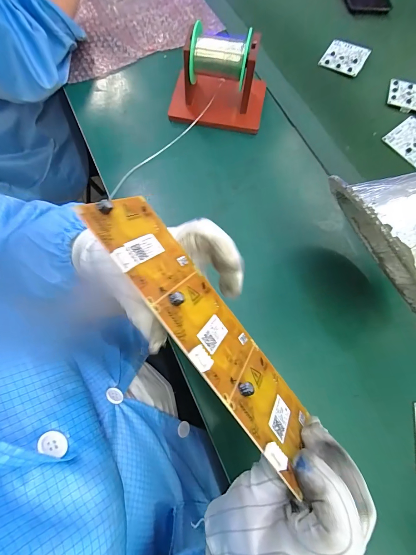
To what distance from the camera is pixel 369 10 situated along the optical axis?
0.557m

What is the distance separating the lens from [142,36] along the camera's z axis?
1.610ft

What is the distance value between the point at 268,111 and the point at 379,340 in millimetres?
360

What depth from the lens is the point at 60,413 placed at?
0.210 metres

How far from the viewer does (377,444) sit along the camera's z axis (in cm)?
31.0

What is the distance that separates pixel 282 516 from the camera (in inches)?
6.85

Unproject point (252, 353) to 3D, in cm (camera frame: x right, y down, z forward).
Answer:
(3.2, 5.6, 20.9)

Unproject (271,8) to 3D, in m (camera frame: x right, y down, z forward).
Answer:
(0.124, -0.540, 0.581)

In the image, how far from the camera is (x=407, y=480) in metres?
0.302

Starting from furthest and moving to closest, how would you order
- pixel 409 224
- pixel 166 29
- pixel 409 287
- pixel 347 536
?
pixel 166 29 > pixel 409 287 > pixel 409 224 > pixel 347 536

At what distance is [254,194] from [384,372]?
0.272 metres

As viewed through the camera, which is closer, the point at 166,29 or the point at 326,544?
the point at 326,544

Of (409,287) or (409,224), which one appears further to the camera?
(409,287)

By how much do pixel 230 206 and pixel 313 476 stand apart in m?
0.322

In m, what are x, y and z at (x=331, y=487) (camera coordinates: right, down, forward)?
(0.067, 0.115, 0.158)

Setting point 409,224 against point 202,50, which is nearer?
point 409,224

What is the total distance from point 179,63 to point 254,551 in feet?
1.976

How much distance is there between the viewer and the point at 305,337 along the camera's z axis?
346mm

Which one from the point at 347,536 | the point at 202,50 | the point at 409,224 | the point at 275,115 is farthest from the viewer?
the point at 275,115

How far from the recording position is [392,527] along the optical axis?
0.953ft

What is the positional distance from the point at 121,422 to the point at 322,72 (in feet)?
2.019

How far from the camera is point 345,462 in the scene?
7.00 inches

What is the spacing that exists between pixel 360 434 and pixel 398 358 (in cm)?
9.6
